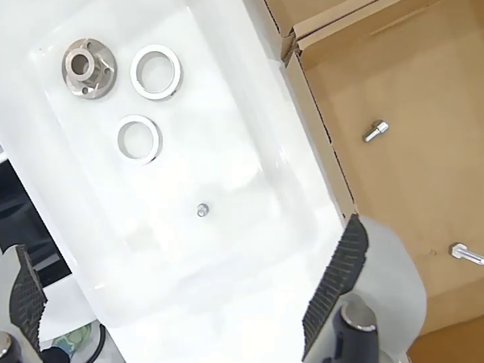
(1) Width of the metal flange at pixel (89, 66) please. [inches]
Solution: 2.0 inches.
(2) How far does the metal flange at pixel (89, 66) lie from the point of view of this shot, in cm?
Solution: 29.7 centimetres.
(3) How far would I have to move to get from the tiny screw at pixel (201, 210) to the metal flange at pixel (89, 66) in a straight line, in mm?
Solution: 174 millimetres.
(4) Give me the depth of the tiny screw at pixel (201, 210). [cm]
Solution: 33.6 centimetres.
